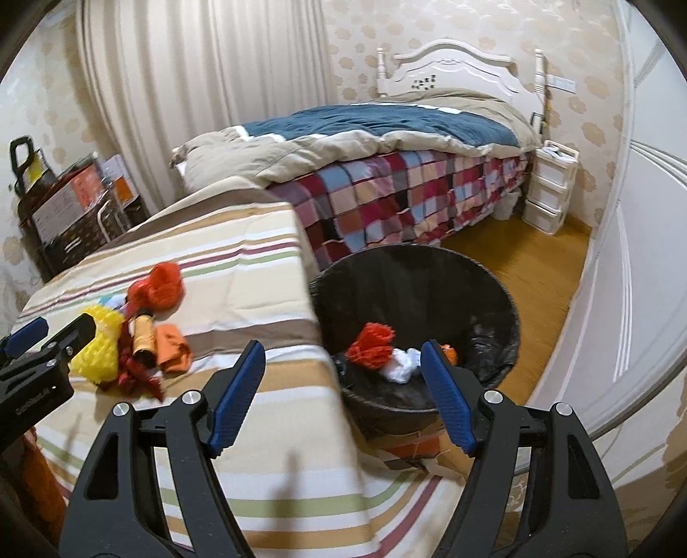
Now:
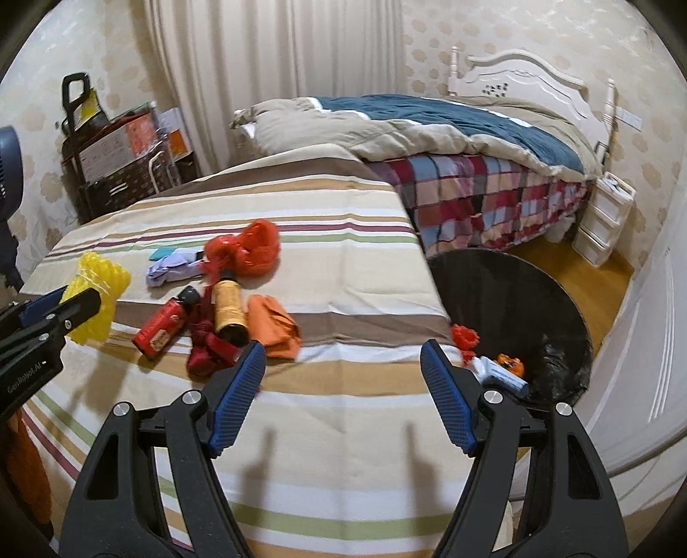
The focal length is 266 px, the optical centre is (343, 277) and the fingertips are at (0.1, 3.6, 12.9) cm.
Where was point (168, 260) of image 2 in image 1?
[106, 307]
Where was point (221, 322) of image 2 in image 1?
[135, 349]
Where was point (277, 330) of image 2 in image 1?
[171, 350]
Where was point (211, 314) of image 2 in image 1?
[130, 343]
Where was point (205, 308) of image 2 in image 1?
[125, 339]
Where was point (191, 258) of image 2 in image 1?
[122, 302]
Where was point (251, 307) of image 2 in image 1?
[156, 334]
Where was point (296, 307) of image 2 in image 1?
[190, 329]
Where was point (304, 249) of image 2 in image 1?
[204, 279]
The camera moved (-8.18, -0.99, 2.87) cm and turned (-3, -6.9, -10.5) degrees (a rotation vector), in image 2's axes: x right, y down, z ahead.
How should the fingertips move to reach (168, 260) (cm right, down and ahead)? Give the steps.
Match in image 1: (106, 307)
Lens distortion: too large to triangulate
Depth: about 22.2 cm
Right of the camera: about -17.4 cm
Down from the camera: about -1.7 cm
Offset = (right, down, depth) - fingertips = (-17.4, -1.7, 22.2) - (0.1, 3.6, 12.9) = (-17.5, -5.3, 9.3) cm
Between the fingers? no
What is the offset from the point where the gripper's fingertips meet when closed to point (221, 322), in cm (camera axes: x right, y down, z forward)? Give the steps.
Match in image 1: (135, 349)
Lens distortion: too large to triangulate
Depth: about 16.1 cm
Right of the camera: about -8.1 cm
Down from the camera: about 3.0 cm
Offset = (right, down, depth) - fingertips = (-8.1, 3.0, 16.1) - (0.1, 3.6, 12.9) = (-8.2, -0.6, 3.2) cm
Between the fingers? no
